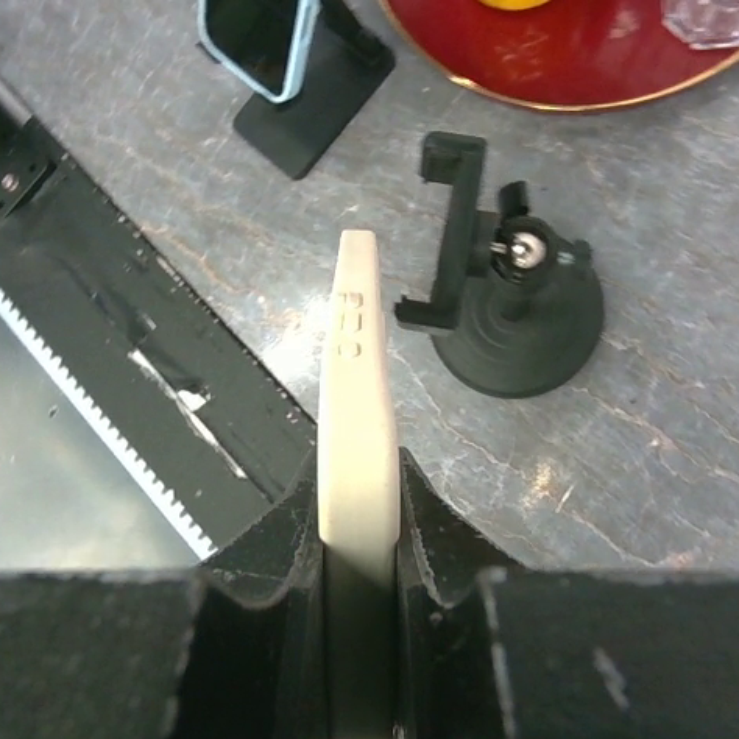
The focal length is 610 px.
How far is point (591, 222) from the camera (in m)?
0.398
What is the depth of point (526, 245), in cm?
23.5
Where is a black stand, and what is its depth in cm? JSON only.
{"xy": [512, 315], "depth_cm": 38.3}
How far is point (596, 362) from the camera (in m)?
0.393
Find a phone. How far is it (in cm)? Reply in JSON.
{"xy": [259, 39], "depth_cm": 34.2}
